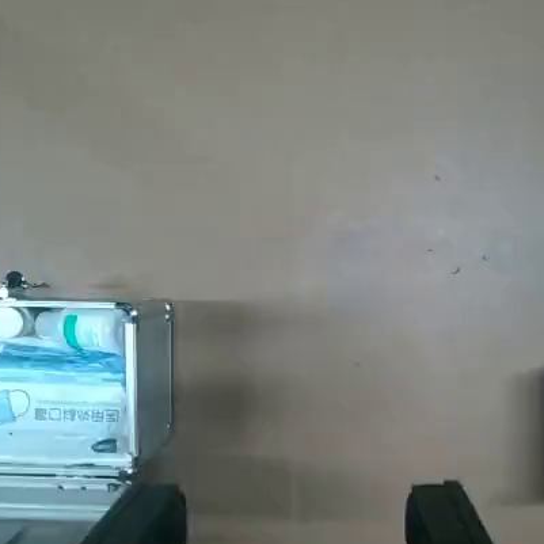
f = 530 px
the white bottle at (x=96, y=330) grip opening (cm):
3.7
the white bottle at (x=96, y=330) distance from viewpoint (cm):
47.6
